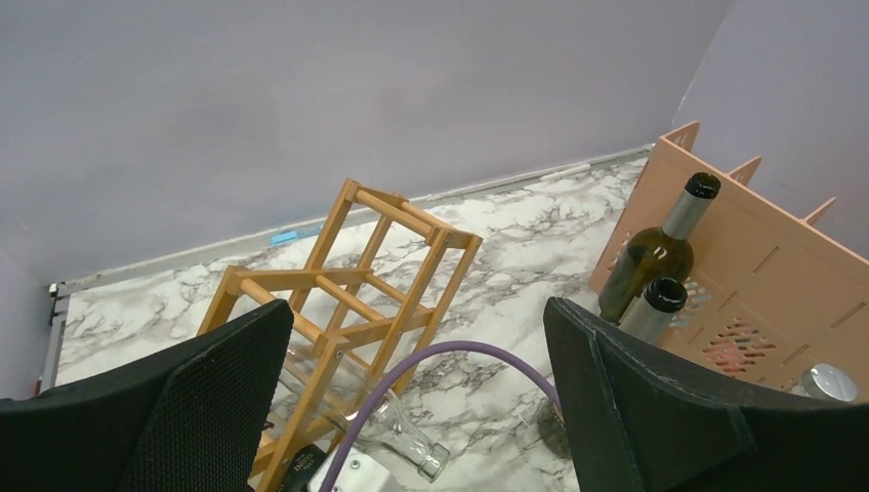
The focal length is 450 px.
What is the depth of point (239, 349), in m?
0.108
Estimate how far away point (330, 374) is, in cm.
35.1
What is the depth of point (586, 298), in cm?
68.6
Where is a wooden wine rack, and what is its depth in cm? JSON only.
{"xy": [774, 317], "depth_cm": 46.9}
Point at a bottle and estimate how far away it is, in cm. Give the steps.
Position in the image: (656, 255)
Endpoints: (641, 231), (687, 275)
Span in the image = √((687 - 641)² + (275 - 231)²) = 64 px
Real span ≈ 6.7 cm
Depth = focal length × real span / span in the image = 450 × 6.7 / 64 = 47.1 cm
